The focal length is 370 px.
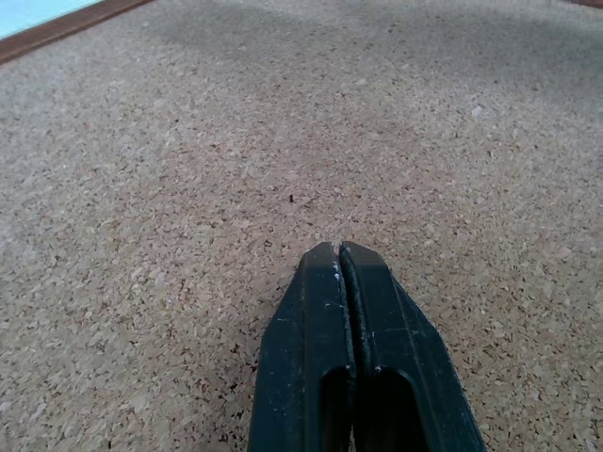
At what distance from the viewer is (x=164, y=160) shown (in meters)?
0.133

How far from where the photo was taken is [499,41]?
187mm

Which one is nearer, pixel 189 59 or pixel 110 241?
pixel 110 241

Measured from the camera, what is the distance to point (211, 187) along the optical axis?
125 millimetres

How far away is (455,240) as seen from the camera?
0.115 meters

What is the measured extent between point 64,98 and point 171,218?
0.087 m

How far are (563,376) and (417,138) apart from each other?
0.089 metres

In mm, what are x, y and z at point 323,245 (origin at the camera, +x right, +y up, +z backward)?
(6, -5, -103)

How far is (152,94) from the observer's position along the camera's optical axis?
15.7cm

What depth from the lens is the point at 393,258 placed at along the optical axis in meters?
0.110

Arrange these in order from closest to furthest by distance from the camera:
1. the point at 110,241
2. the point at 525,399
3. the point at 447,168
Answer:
the point at 525,399 < the point at 110,241 < the point at 447,168

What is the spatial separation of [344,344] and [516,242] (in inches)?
3.16

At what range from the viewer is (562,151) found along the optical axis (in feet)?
0.456

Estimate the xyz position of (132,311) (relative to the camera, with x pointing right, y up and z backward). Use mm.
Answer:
(-45, -22, -98)

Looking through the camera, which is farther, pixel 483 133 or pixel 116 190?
pixel 483 133

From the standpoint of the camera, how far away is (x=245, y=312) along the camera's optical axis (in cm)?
9.9

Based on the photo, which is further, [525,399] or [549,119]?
[549,119]

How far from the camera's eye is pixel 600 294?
104 millimetres

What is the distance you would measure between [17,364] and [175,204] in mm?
59

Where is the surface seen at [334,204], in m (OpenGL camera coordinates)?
(0.011, 0.007, -0.122)

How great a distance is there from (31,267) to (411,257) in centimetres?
11.0

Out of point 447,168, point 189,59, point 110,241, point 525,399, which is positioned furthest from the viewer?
point 189,59
